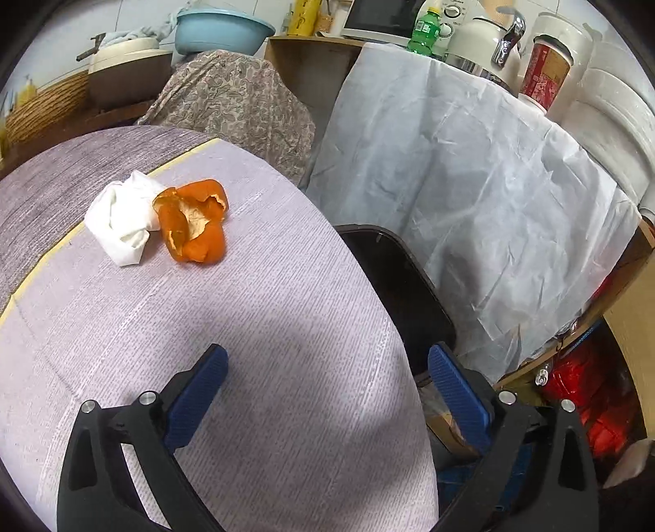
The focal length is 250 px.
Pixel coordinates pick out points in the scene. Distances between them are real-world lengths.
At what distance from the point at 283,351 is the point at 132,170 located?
0.815 feet

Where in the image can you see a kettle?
(491, 44)

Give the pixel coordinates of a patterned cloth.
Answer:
(233, 102)

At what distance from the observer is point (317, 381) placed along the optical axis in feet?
0.393

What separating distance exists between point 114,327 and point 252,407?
0.090 metres

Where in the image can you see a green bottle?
[426, 31]

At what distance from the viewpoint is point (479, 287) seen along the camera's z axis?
15.73 inches

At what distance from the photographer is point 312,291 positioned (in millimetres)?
156

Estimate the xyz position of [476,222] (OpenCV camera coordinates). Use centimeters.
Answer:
(25.8, -9.1, 37.7)

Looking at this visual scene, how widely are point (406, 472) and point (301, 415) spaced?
65mm

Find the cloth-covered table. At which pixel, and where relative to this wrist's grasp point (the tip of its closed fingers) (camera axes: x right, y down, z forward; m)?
[253, 368], offset (-0.037, 0.012, -0.016)

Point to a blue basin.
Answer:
(221, 31)

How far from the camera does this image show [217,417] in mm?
94

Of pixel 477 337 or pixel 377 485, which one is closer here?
pixel 377 485

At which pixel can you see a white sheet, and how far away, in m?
(470, 197), 0.382 m

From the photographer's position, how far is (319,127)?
3.072 ft

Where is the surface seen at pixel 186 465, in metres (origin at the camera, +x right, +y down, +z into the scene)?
(-0.063, 0.085, 0.073)

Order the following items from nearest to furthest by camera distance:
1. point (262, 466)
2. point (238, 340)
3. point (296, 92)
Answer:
1. point (262, 466)
2. point (238, 340)
3. point (296, 92)

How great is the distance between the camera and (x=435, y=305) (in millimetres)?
415

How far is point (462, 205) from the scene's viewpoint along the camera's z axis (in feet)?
1.310

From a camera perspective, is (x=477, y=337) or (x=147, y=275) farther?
(x=477, y=337)

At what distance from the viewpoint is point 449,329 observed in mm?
388

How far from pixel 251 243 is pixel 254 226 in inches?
0.72
